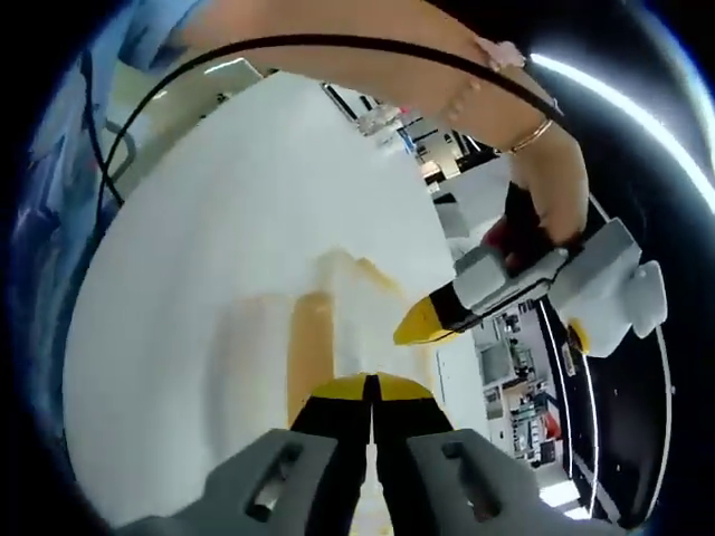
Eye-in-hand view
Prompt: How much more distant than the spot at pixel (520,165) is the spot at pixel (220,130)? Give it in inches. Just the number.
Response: 2.8

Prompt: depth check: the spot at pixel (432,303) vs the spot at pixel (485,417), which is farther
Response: spot at pixel (485,417)

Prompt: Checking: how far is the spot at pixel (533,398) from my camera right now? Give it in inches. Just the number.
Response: 154.2

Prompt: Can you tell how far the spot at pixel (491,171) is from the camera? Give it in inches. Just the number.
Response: 120.0

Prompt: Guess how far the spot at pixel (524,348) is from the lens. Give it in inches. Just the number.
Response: 177.0

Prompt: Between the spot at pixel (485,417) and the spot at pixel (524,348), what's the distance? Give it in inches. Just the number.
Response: 197.4

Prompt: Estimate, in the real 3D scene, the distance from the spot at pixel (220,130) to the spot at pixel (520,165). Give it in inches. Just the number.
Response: 11.1

